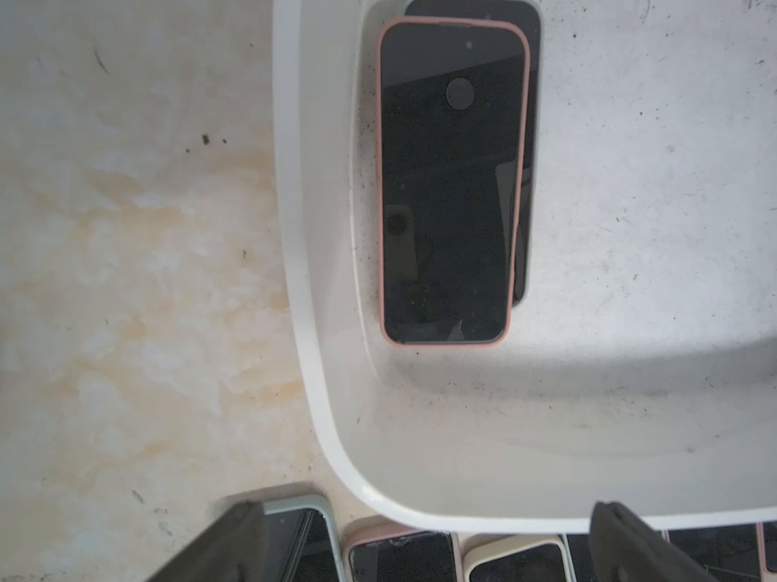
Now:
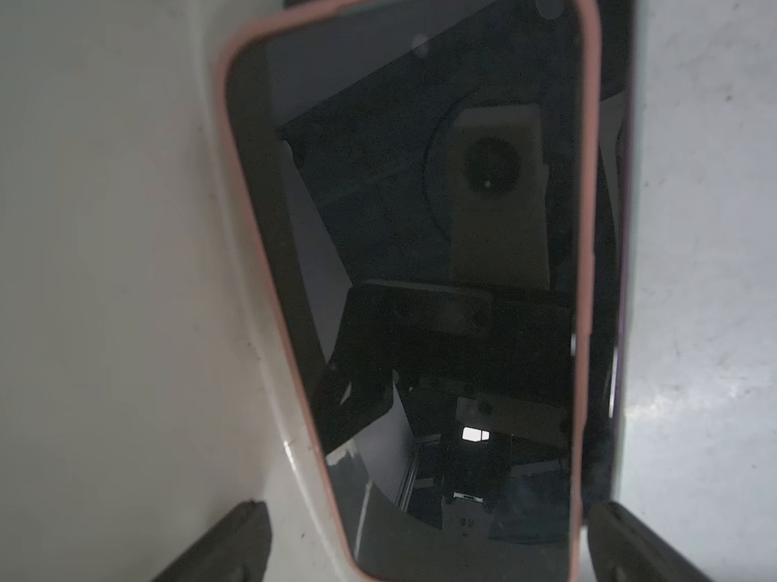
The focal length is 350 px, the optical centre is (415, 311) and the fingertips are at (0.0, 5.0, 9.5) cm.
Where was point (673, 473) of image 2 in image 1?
[550, 286]
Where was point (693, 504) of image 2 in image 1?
[560, 307]
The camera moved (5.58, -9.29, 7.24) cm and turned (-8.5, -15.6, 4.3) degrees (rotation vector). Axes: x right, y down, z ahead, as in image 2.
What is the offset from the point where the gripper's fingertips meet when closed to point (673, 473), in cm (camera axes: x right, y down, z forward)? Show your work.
Match in image 1: (550, 286)
Lens distortion: small
Without the rotation = (550, 286) rotated by (8.5, 15.6, -4.3) degrees = (677, 208)
Parallax in y = 208 − 473 = -265 px
Pixels from centre = 208 − 311 = -103 px
Depth = (focal length × move down − pixels from centre × move ahead) / parallax = (350 × (-9.29) − (-103) × 7.24) / (-265) = (-3251.5 − (-745.72)) / (-265) = -2505.78 / (-265) = 9.5 cm
Right of the camera ≈ 7.1 cm
Down from the camera ≈ 4.1 cm
Offset = (right, down, depth) − fingertips = (7.1, 4.1, 9.5) − (0.0, 5.0, 9.5) = (7.1, -0.9, 0.0) cm
Is that point where the fingertips would close? no
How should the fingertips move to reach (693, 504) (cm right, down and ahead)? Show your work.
Match in image 1: (560, 307)
Lens distortion: small
Without the rotation = (560, 307) rotated by (8.5, 15.6, -4.3) degrees = (690, 232)
Parallax in y = 232 − 504 = -272 px
Pixels from centre = 232 − 311 = -79 px
Depth = (focal length × move down − pixels from centre × move ahead) / parallax = (350 × (-9.29) − (-79) × 7.24) / (-272) = (-3251.5 − (-571.96)) / (-272) = -2679.54 / (-272) = 9.9 cm
Right of the camera ≈ 7.8 cm
Down from the camera ≈ 5.1 cm
Offset = (right, down, depth) − fingertips = (7.8, 5.1, 9.9) − (0.0, 5.0, 9.5) = (7.8, 0.1, 0.4) cm
Is that point where the fingertips would close? no
